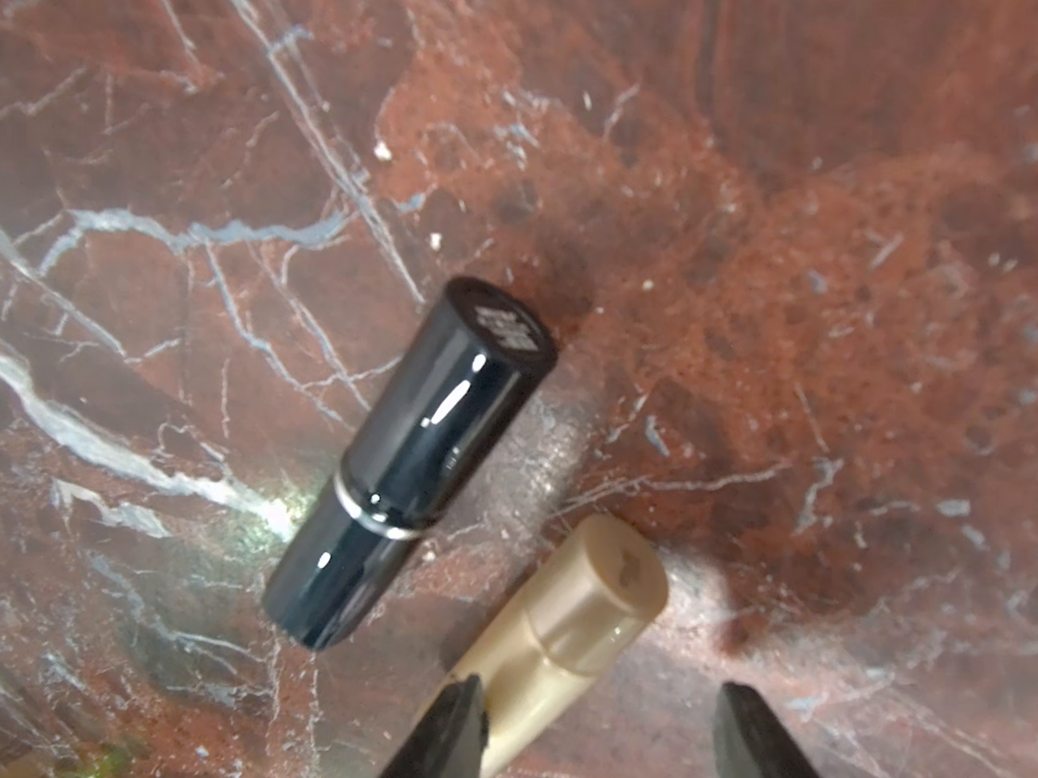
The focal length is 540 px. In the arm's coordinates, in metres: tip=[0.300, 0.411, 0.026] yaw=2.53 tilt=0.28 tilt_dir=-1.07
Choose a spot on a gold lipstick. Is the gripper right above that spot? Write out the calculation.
Gold lipstick: pixel (576, 622)
Going straight down, the gripper lands at: (603, 690)
Offset right in the image ≈ -0.005 m
Offset up in the image ≈ 0.015 m
Image right, in the arm's axes = (cos(yaw), sin(yaw)) = (cos(2.53), sin(2.53)) = (-0.819, 0.574)
Image up, in the arm's axes = (-sin(yaw), cos(yaw)) = (-0.574, -0.819)
Move = offset right × image right + offset up × image up = -0.005 × (-0.819, 0.574) + 0.015 × (-0.574, -0.819) = (-0.005, -0.015) m
New position = tip + move = (0.300, 0.411) + (-0.005, -0.015) = (0.295, 0.396) m
Length of the move = √((-0.005)² + (-0.015)²) = 0.016 m
Lined up (within 0.02 m)? 0.016 < 0.02, so yes
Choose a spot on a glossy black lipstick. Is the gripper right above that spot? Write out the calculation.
Glossy black lipstick: pixel (411, 465)
Going straight down, the gripper lands at: (603, 690)
Offset right in the image ≈ -0.028 m
Offset up in the image ≈ 0.042 m
Image right, in the arm's axes = (cos(yaw), sin(yaw)) = (cos(2.53), sin(2.53)) = (-0.819, 0.574)
Image up, in the arm's axes = (-sin(yaw), cos(yaw)) = (-0.574, -0.819)
Move = offset right × image right + offset up × image up = -0.028 × (-0.819, 0.574) + 0.042 × (-0.574, -0.819) = (-0.001, -0.050) m
New position = tip + move = (0.300, 0.411) + (-0.001, -0.050) = (0.299, 0.361) m
Length of the move = √((-0.001)² + (-0.050)²) = 0.050 m
Lined up (within 0.02 m)? 0.050 ≥ 0.02, so no
